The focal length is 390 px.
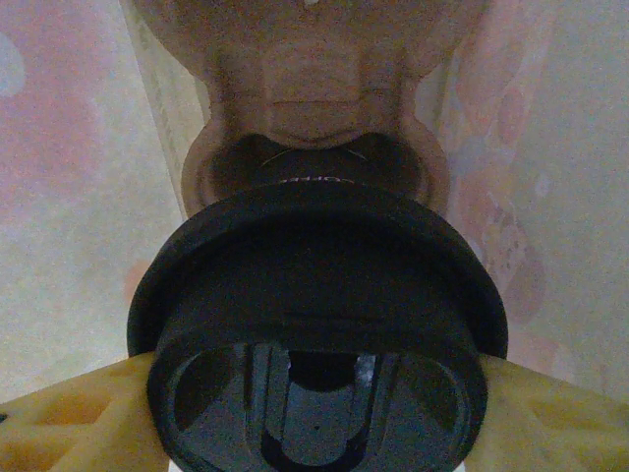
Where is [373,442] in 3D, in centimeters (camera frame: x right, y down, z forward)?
(1.3, 4.4, 8.1)

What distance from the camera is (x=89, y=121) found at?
178mm

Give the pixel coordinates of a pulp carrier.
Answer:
(314, 79)

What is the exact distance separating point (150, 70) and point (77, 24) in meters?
0.031

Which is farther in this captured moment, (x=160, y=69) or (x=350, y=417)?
(x=160, y=69)

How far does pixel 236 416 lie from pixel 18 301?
0.825ft

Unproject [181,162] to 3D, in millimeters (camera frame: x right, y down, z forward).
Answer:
(-65, -36, 189)

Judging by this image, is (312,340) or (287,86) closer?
(312,340)

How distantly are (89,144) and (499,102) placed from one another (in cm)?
19.1

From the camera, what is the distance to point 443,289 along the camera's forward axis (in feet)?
0.255

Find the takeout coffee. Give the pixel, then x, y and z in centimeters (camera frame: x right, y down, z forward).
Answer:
(319, 325), at (0.1, 1.4, 6.1)

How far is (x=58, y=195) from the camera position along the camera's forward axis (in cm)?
20.3

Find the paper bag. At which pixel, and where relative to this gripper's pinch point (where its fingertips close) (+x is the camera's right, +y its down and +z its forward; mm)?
[59, 246], offset (-150, -28, 131)

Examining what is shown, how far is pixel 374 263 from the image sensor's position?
0.073m

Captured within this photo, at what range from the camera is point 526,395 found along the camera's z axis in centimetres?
7.1

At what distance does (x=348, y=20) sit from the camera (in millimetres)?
110

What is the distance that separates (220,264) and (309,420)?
3.7cm

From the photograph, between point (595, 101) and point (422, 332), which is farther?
point (595, 101)

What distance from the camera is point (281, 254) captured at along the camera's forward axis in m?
0.074

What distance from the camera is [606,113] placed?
16.8 cm
